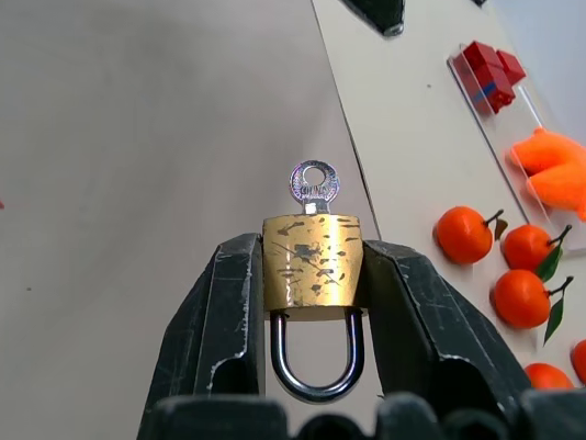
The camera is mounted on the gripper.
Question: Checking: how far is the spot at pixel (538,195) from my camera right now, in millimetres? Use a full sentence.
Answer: The z-distance from the camera to the spot at pixel (538,195) is 417 mm.

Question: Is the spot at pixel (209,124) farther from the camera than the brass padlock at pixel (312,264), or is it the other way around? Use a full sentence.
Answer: Ranking the spot at pixel (209,124) and the brass padlock at pixel (312,264) by depth, the farther comes out as the spot at pixel (209,124).

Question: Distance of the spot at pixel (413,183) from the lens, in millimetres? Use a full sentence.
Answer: The estimated depth of the spot at pixel (413,183) from the camera is 334 mm.

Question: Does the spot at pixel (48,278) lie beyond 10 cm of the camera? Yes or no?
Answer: Yes.

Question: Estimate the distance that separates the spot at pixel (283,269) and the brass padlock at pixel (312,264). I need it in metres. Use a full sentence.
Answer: A string stretched from the spot at pixel (283,269) to the brass padlock at pixel (312,264) would measure 0.006 m.

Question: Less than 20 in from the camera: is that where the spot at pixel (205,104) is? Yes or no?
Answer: Yes.

